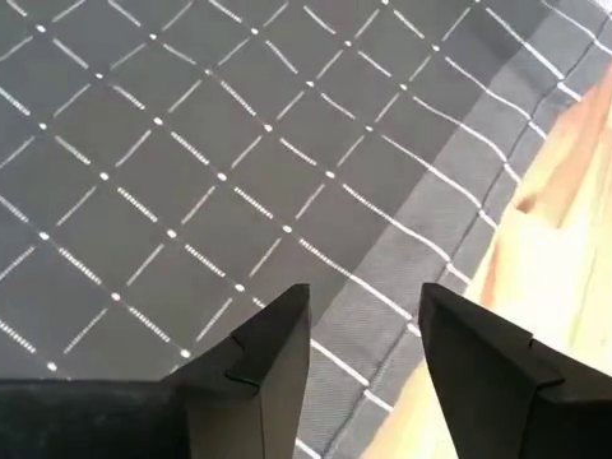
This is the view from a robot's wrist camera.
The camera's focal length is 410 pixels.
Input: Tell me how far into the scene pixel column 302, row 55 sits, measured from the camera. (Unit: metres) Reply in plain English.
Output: I'd say 0.205 m.
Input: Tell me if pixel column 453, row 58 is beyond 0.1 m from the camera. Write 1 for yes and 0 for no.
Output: 1
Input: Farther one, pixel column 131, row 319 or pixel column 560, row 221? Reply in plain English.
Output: Probably pixel column 560, row 221.
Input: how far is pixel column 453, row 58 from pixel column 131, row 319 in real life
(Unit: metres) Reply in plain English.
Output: It's about 0.202 m.
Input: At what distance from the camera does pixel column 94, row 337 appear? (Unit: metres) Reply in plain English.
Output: Depth: 0.156 m.
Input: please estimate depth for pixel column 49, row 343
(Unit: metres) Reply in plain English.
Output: It's roughly 0.153 m from the lens.
